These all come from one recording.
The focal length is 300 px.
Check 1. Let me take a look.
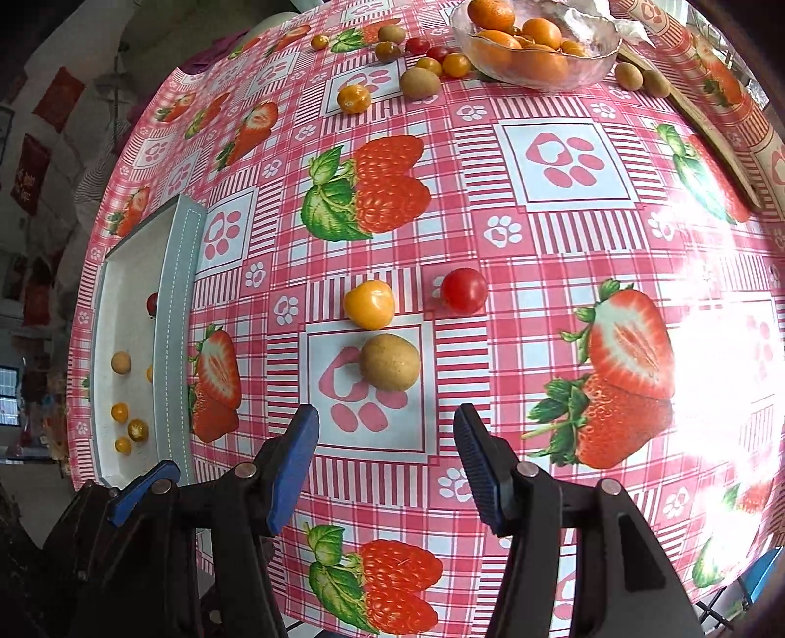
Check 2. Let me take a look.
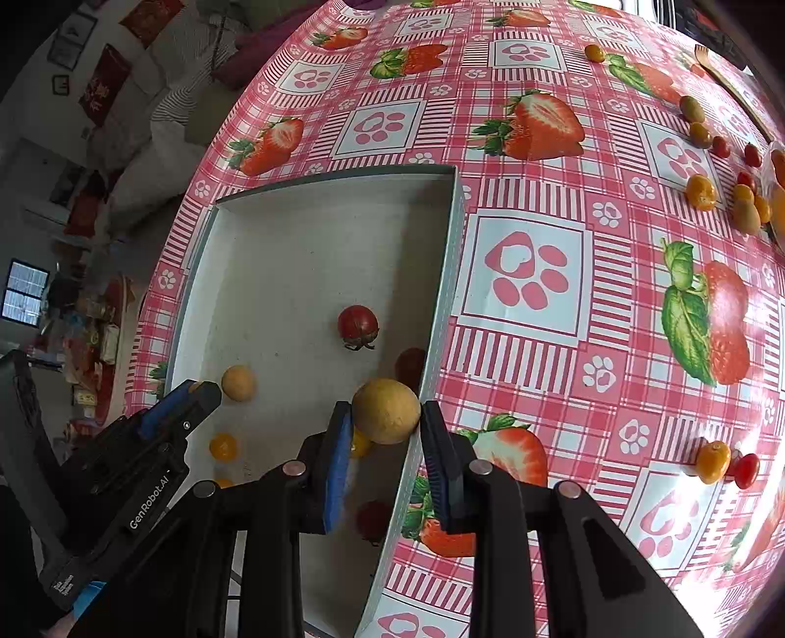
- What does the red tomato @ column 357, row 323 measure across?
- approximately 2.3 cm
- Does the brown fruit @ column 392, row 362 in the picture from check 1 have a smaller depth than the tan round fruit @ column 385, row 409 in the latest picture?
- no
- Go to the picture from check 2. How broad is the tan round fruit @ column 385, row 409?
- approximately 2.6 cm
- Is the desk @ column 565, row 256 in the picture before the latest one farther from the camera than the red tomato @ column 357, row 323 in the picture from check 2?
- no
